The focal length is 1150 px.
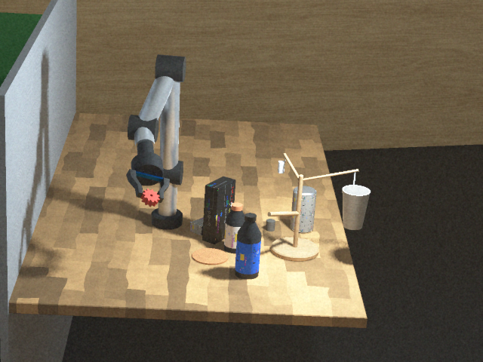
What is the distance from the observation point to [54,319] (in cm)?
379.0

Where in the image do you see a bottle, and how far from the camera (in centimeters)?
(248, 249), 294.2 centimeters

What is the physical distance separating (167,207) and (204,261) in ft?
0.816

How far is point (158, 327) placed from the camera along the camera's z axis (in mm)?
4355

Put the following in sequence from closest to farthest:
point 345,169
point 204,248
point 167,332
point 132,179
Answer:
1. point 132,179
2. point 204,248
3. point 167,332
4. point 345,169

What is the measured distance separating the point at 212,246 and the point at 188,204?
29.8 cm

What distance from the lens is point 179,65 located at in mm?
3022

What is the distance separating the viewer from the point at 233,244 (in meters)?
3.105

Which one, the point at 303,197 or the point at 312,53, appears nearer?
the point at 303,197

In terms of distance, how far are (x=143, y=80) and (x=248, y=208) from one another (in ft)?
8.473

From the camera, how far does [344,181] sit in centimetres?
589.1

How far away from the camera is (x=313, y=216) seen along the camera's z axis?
3264 millimetres

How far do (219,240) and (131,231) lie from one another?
24.8 centimetres

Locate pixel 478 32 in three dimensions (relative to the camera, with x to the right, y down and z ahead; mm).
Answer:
(1291, -813, 6290)

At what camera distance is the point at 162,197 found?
9.513 feet

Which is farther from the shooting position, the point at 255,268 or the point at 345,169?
the point at 345,169

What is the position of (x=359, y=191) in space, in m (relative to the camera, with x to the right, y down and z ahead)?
(0.313, 0.029, 3.057)

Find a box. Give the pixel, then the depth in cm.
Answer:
(217, 208), 312.5 cm

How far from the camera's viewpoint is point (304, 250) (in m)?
3.131
